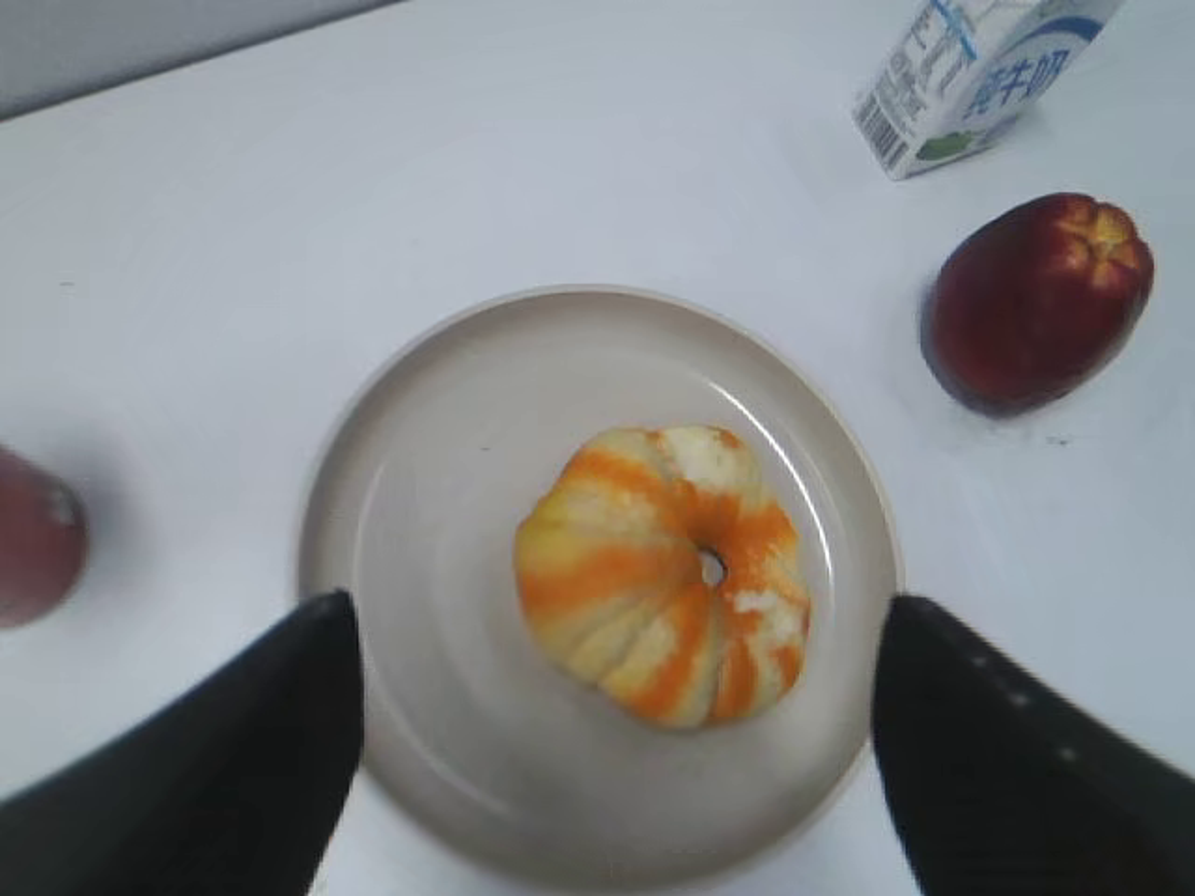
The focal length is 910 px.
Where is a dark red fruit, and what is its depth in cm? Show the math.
Pixel: (1037, 301)
Opposite edges: (981, 228), (1091, 374)
Size in pixels = √((1091 − 981)² + (374 − 228)²) = 183 px
Real size ≈ 7.2 cm
Distance = focal length × real size / size in pixels = 910 × 7.2 / 183 = 35.8 cm
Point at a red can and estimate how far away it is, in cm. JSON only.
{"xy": [34, 532], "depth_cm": 31.5}
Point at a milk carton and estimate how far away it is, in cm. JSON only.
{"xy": [975, 71], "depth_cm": 38.2}
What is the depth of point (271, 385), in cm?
38.0
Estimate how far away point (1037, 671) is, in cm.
38.1
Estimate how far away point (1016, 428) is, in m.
0.416
